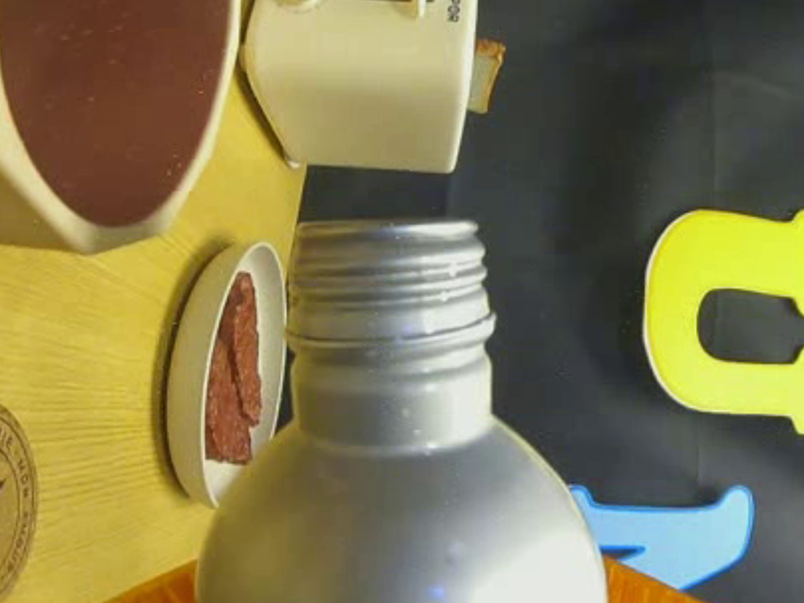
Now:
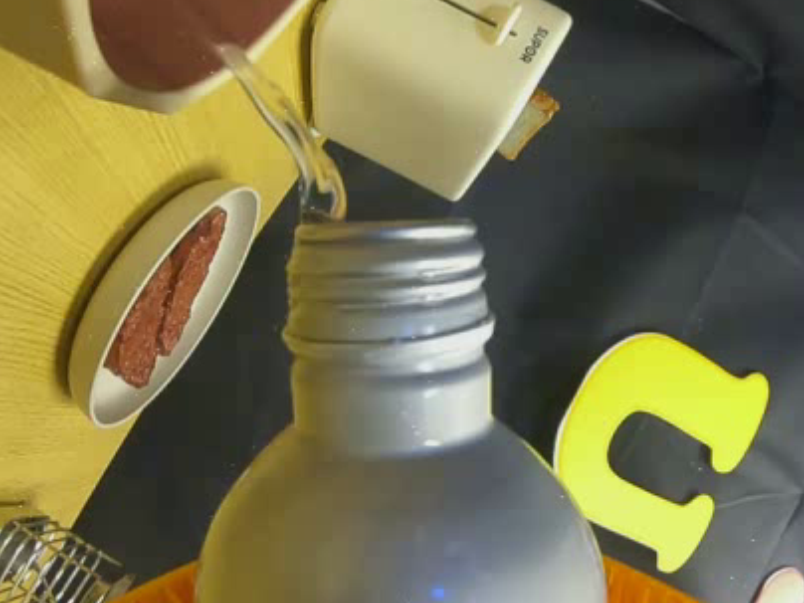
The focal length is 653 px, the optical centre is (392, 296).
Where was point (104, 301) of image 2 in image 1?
[179, 402]
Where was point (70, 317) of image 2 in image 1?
[156, 429]
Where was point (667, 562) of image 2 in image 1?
[803, 423]
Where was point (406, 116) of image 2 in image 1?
[371, 114]
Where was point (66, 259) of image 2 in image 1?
[132, 374]
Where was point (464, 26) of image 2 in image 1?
[383, 12]
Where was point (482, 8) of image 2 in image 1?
out of view
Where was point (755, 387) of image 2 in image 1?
out of view
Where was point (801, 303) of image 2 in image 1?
out of view
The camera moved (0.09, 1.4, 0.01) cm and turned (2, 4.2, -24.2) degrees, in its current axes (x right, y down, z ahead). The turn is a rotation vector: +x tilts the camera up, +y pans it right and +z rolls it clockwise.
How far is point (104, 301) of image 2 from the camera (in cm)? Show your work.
Same point in image 1: (179, 402)
Lens distortion: too large to triangulate
Estimated depth: about 31.8 cm
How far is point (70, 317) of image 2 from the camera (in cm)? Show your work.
Same point in image 1: (156, 429)
Lens distortion: too large to triangulate
Estimated depth: about 32.9 cm
